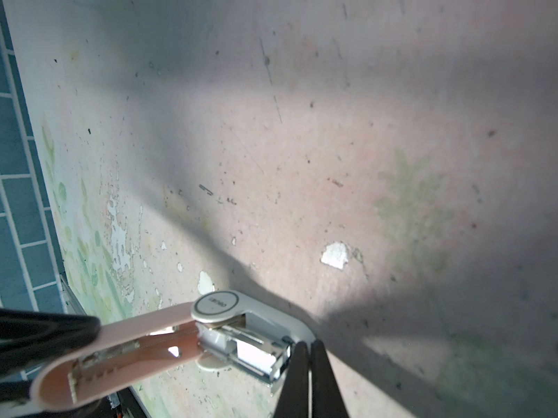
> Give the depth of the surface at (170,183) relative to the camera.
0.161 metres
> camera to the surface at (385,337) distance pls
0.077 metres
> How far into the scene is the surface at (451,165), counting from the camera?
0.057 metres
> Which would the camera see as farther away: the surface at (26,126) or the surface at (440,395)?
the surface at (26,126)
